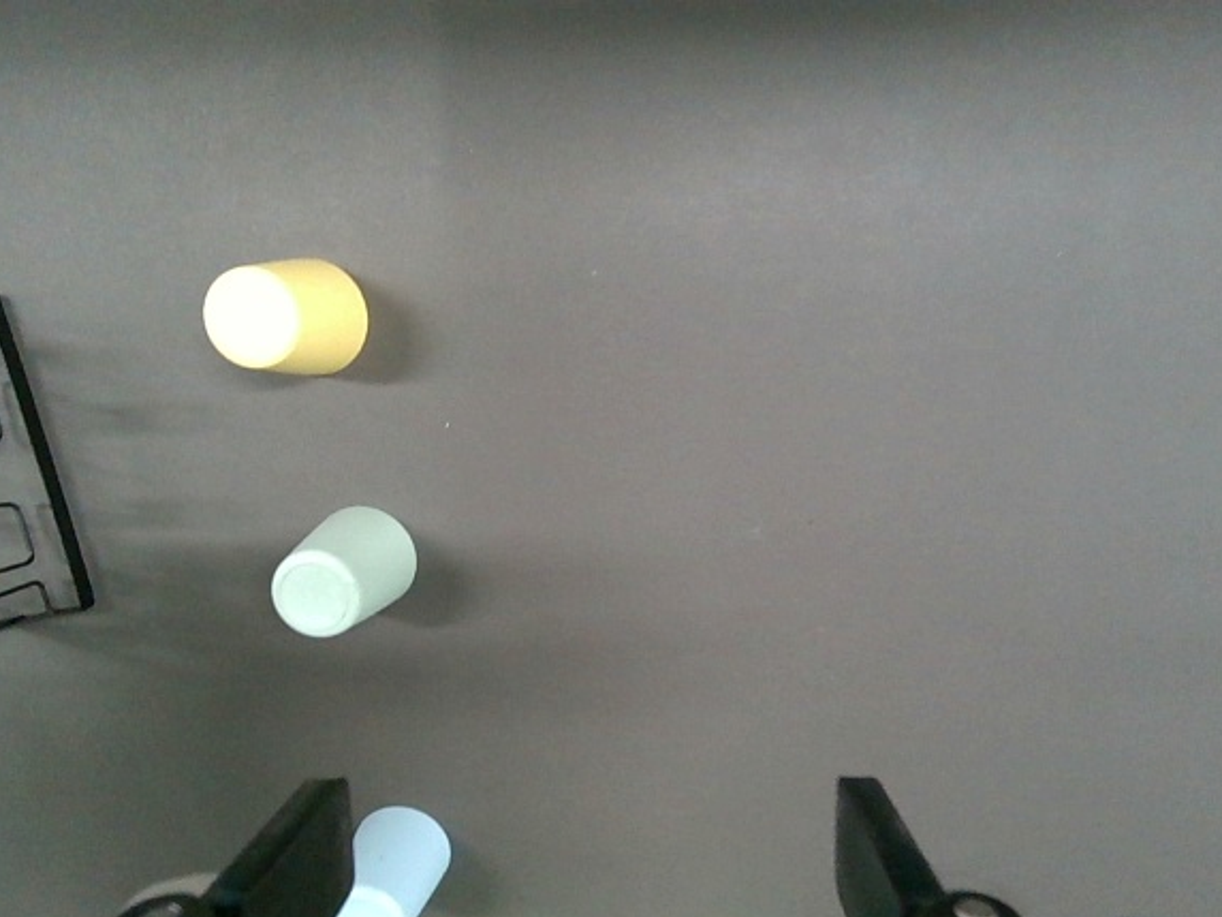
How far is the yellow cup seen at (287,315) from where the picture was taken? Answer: about 47.1 centimetres
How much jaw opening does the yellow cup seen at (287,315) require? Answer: about 6.5 centimetres
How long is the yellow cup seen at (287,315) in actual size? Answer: about 10.1 centimetres
